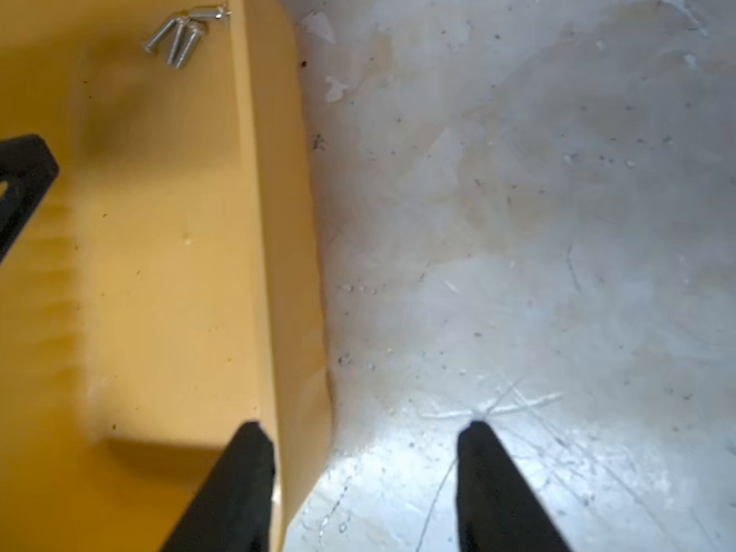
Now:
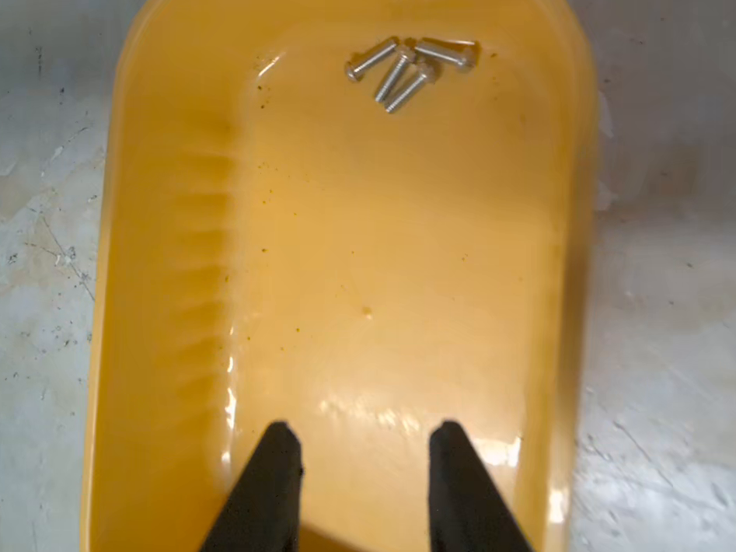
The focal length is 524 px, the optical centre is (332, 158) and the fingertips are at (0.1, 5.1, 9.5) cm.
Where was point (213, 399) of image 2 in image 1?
[77, 357]
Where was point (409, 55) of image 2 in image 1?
[185, 21]
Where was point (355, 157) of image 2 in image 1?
[161, 114]
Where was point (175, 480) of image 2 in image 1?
[40, 427]
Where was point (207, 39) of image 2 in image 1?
[20, 39]
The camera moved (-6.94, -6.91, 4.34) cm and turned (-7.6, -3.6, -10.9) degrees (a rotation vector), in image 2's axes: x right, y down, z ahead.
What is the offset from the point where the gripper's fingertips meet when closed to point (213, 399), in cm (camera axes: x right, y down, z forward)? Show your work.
Same point in image 1: (77, 357)
Lens distortion: small
Corrected for the turn = (77, 357) rotated by (7.6, 3.6, 10.9) degrees = (100, 232)
Shift in y = 232 - 399 = -167 px
Pixels from centre = 232 - 158 = 74 px
Depth = (focal length · move down - pixels from centre · move ahead) / shift = (524 · (-6.91) - 74 · 4.34) / (-167) = (-3620.84 - 321.16) / (-167) = -3942 / (-167) = 23.6 cm
Right of the camera ≈ -5.4 cm
Down from the camera ≈ 10.1 cm
From the fingertips = (right, down, depth) - fingertips = (-5.4, 10.1, 23.6) - (0.1, 5.1, 9.5) = (-5.5, 5.0, 14.1) cm
If I closed now, would that point be between the fingertips? no
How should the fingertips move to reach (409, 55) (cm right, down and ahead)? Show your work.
Same point in image 1: (185, 21)
Lens distortion: small
Corrected for the turn = (185, 21) rotated by (7.6, 3.6, 10.9) degrees = (250, -77)
Shift in x = 250 - 409 = -159 px
Pixels from centre = 250 - 332 = -82 px
Depth = (focal length · move right - pixels from centre · move ahead) / shift = (524 · (-6.94) - (-82) · 4.34) / (-159) = (-3636.56 - (-355.88)) / (-159) = -3280.68 / (-159) = 20.6 cm
Right of the camera ≈ 3.0 cm
Down from the camera ≈ -3.8 cm
From the fingertips = (right, down, depth) - fingertips = (3.0, -3.8, 20.6) - (0.1, 5.1, 9.5) = (2.9, -8.9, 11.1) cm
If I closed now, would that point be between the fingertips? no
